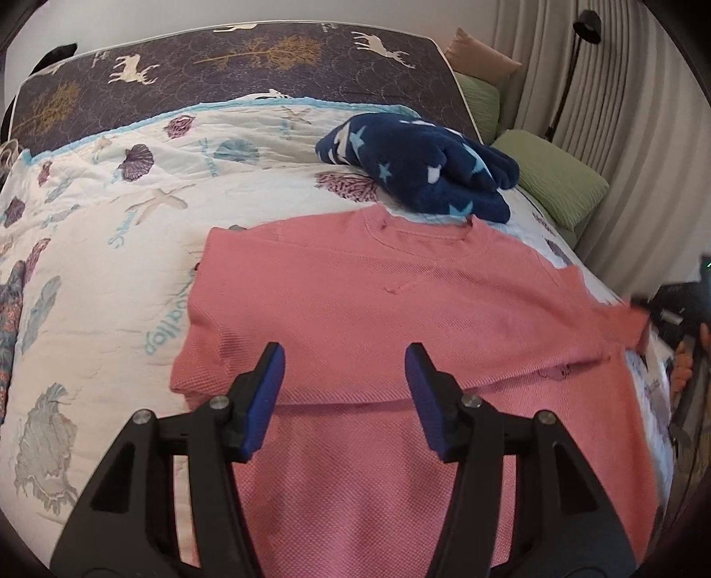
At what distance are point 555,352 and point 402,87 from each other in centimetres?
95.9

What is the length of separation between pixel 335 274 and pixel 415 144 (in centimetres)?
18.7

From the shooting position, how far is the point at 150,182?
0.449 m

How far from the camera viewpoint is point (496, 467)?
4.8 centimetres

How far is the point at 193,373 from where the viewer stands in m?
0.124

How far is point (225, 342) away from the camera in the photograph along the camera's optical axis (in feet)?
0.455

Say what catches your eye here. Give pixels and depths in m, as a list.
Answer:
- seashell quilt [111, 249]: 0.212 m
- folded navy star-print fleece [422, 174]: 0.276 m

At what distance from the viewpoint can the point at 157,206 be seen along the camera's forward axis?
271 mm

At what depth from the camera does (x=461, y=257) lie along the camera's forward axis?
0.248 metres

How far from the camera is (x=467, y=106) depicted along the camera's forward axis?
845 mm

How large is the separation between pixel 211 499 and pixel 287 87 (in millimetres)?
892

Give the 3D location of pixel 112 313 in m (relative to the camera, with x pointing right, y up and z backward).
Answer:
(-0.184, -0.023, -0.159)

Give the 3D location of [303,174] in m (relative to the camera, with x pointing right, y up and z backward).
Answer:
(-0.056, 0.151, -0.357)

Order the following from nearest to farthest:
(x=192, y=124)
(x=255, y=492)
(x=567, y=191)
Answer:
(x=255, y=492)
(x=192, y=124)
(x=567, y=191)

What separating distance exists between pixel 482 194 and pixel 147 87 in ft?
3.221

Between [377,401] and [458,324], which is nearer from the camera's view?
[377,401]

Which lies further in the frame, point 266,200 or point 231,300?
point 266,200

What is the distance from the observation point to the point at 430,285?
0.214 m
